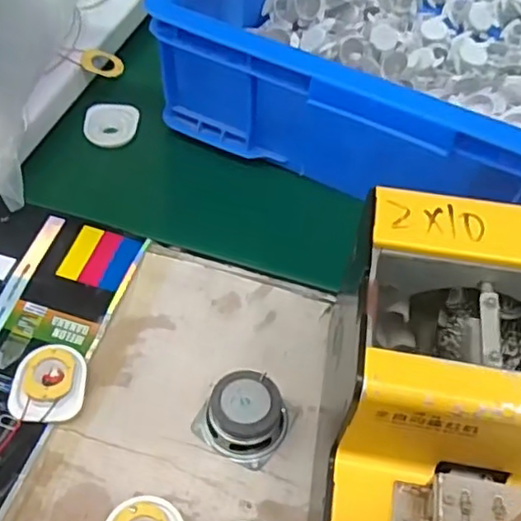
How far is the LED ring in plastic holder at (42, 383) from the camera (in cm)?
42.4
